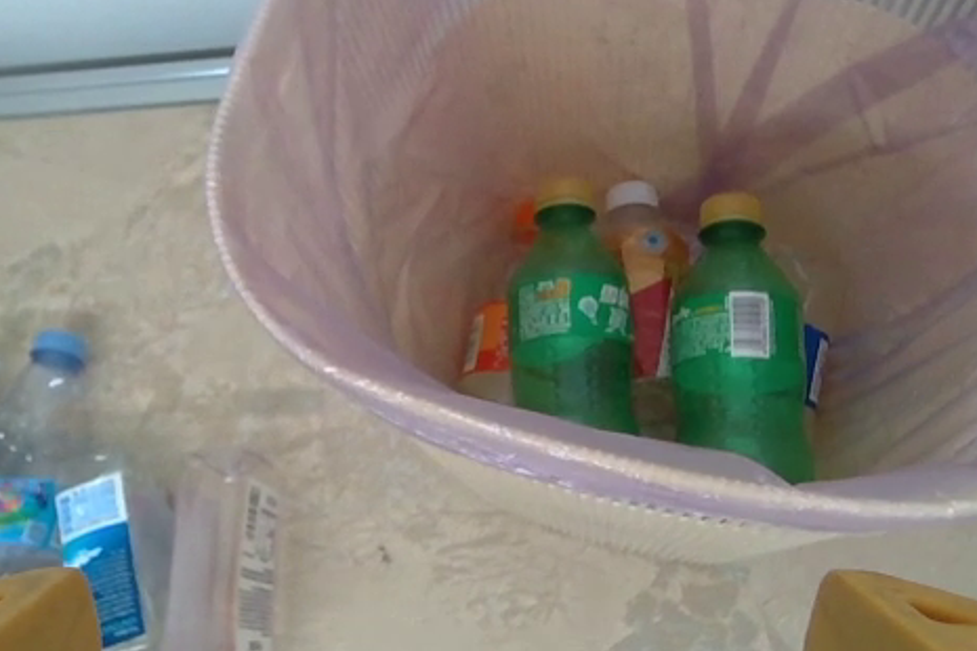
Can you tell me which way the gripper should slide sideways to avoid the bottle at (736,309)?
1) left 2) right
1) left
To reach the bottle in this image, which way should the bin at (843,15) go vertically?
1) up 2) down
2) down
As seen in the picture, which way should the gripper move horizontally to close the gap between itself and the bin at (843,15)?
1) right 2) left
1) right
